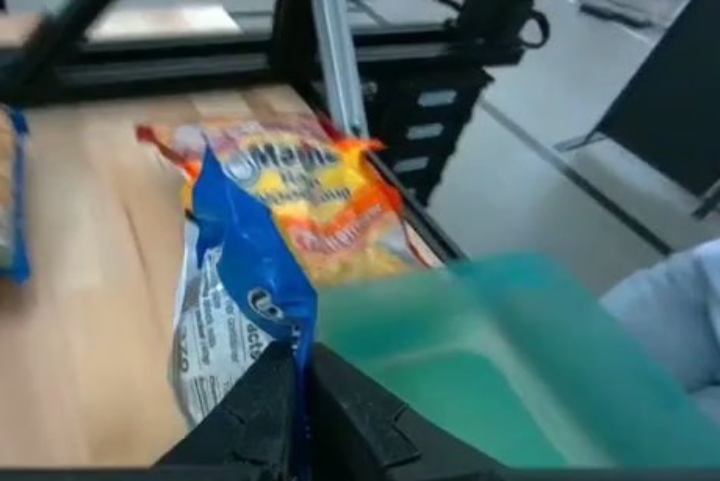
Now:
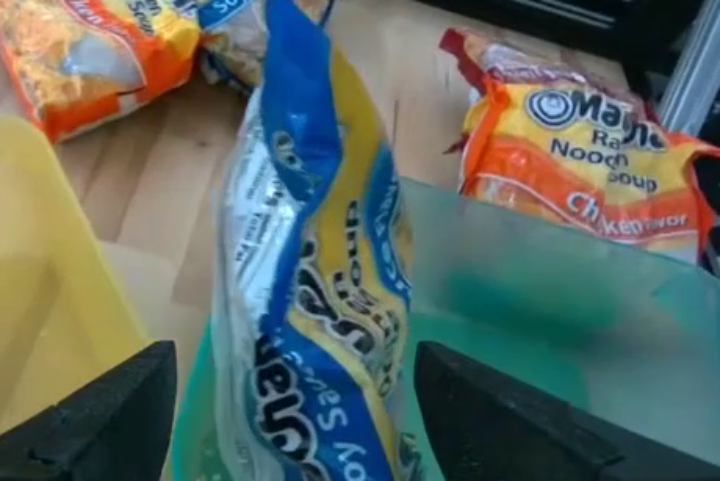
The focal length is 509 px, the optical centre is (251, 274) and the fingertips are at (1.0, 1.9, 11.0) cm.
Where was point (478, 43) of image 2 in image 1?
[164, 131]
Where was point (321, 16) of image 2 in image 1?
[15, 166]
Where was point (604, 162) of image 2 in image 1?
[301, 195]
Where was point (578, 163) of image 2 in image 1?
[284, 206]
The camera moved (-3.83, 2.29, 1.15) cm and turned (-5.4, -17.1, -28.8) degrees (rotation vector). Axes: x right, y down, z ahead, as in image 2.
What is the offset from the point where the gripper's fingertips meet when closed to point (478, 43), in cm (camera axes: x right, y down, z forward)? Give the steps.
In image 1: (164, 131)
Lens distortion: small
Without the rotation = (164, 131) rotated by (5.4, 17.1, 28.8) degrees = (407, 90)
Parallax in x = 407 - 478 = -71 px
Pixels from centre = 407 - 251 = 156 px
Depth = (focal length * move right - pixels from centre * move ahead) / parallax = (509 * (-3.83) - 156 * 1.15) / (-71) = (-1949.47 - 179.4) / (-71) = -2128.87 / (-71) = 30.0 cm
Right of the camera: about 13.5 cm
Down from the camera: about -13.8 cm
From the fingertips = (right, down, depth) - fingertips = (13.5, -13.8, 30.0) - (1.0, 1.9, 11.0) = (12.5, -15.7, 19.0) cm
Between the fingers? no
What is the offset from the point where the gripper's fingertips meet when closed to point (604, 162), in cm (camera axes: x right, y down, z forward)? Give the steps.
In image 1: (301, 195)
Lens distortion: small
Without the rotation = (301, 195) rotated by (5.4, 17.1, 28.8) degrees = (509, 216)
Parallax in x = 509 - 604 = -95 px
Pixels from centre = 509 - 251 = 258 px
Depth = (focal length * move right - pixels from centre * move ahead) / parallax = (509 * (-3.83) - 258 * 1.15) / (-95) = (-1949.47 - 296.7) / (-95) = -2246.17 / (-95) = 23.6 cm
Right of the camera: about 16.6 cm
Down from the camera: about -5.3 cm
From the fingertips = (right, down, depth) - fingertips = (16.6, -5.3, 23.6) - (1.0, 1.9, 11.0) = (15.6, -7.2, 12.6) cm
Between the fingers? no
